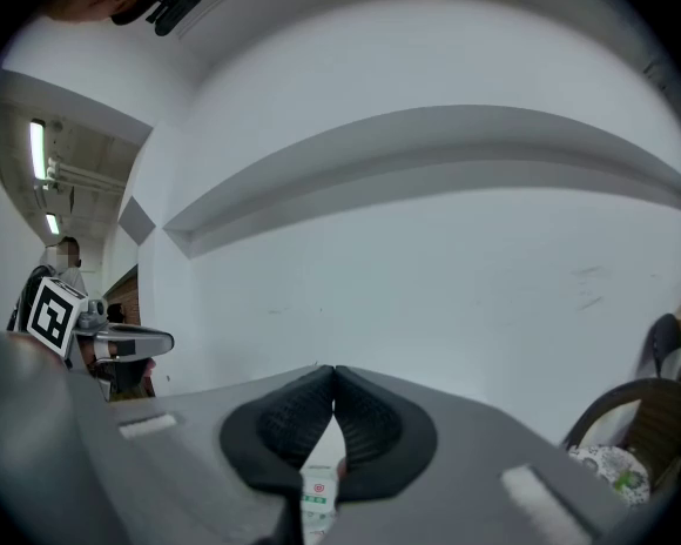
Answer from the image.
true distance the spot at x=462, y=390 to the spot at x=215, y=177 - 1.042 metres
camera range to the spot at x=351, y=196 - 0.523 metres
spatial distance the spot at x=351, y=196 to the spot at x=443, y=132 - 0.327 metres
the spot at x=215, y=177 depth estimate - 0.501 metres
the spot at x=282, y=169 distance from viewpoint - 0.503 metres
